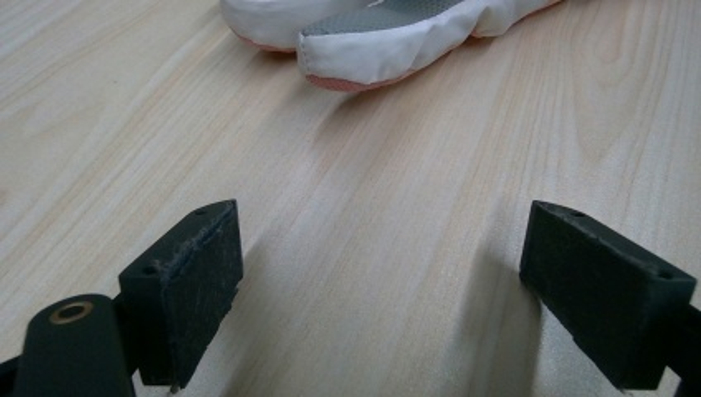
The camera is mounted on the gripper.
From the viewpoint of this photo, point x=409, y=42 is 113 mm away.
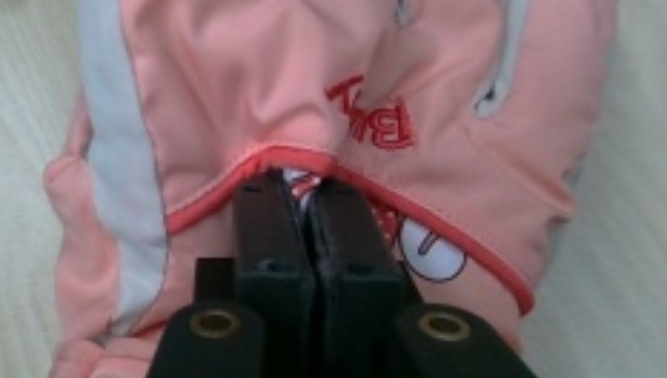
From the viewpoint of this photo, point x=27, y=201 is 162 mm away.
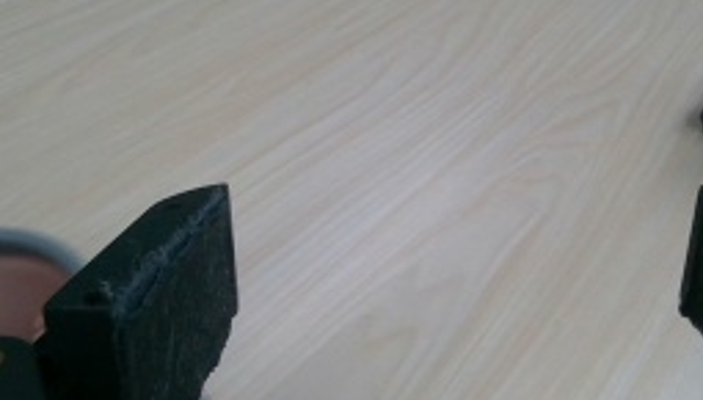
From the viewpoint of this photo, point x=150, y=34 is 410 mm away.
